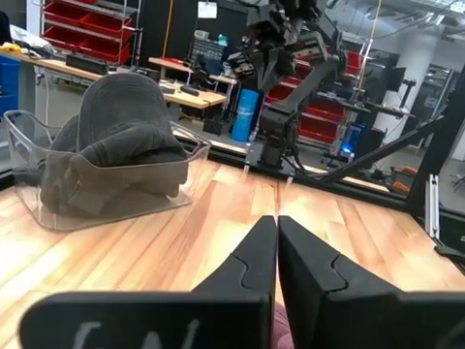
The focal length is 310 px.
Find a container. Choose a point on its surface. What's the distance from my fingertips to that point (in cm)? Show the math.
Where the fingertips would meet: pixel (277, 232), depth ≈ 11.0 cm
Container: pixel (50, 193), depth ≈ 37.3 cm
Ahead = object depth − fingertip depth = 37.3 − 11.0 = 26.3 cm
Right of the fingertips ≈ -24.7 cm
Down from the fingertips ≈ 0.0 cm
Distance = √(ahead² + right² + down²) = √(26.3² + (-24.7)² + 0.0²) = 36.1 cm
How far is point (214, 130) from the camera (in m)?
2.165
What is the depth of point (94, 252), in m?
0.361
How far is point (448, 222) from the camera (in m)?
0.756
